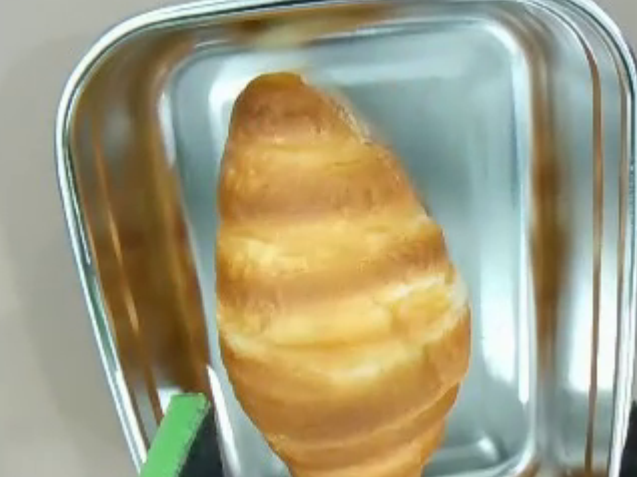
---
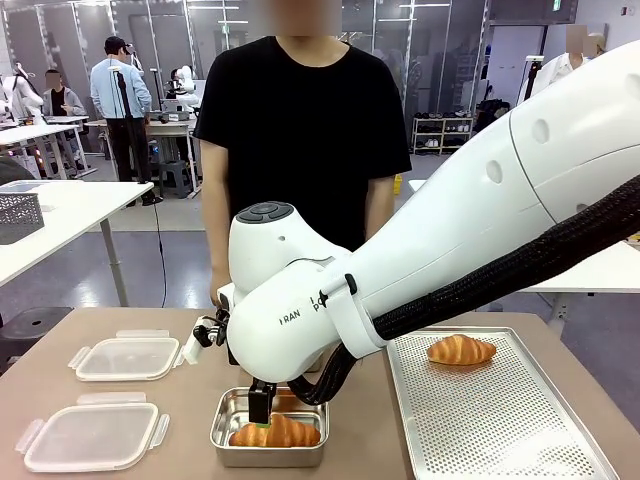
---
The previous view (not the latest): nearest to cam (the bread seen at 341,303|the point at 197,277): the bread seen at 341,303
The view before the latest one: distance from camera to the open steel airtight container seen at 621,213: 158 mm
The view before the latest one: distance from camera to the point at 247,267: 180 mm
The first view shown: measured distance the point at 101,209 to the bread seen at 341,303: 62 mm
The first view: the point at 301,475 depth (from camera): 204 mm
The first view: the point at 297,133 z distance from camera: 176 mm
